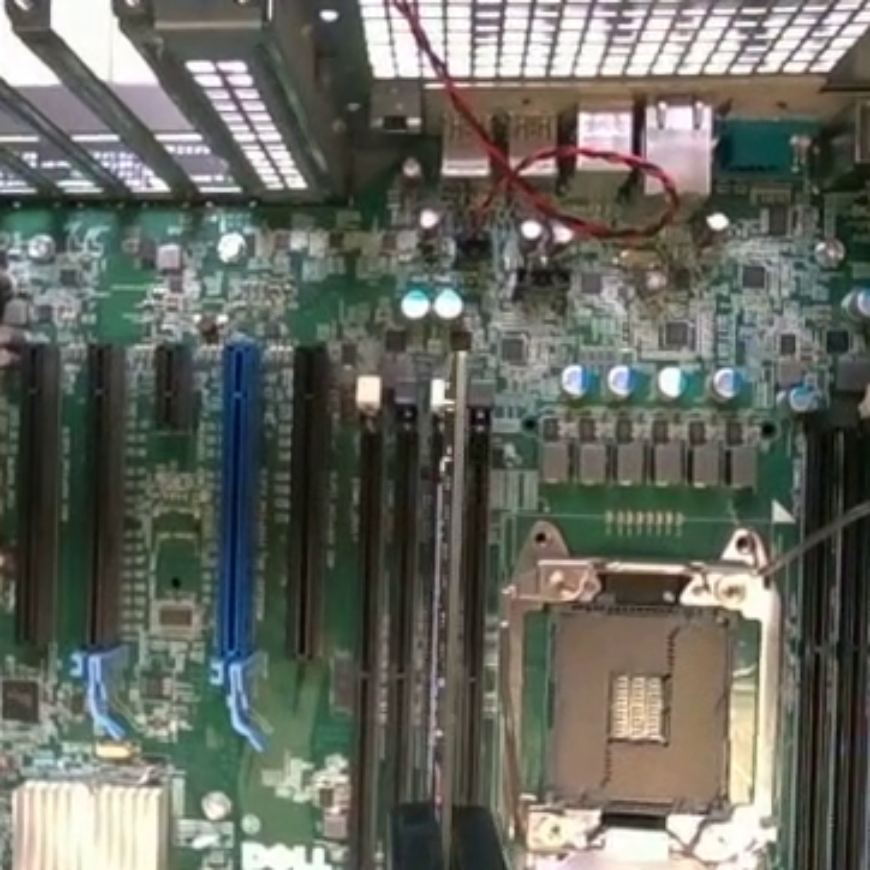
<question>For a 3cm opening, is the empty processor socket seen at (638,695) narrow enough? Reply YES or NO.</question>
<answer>NO</answer>
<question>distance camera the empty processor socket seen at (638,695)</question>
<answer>269mm.</answer>
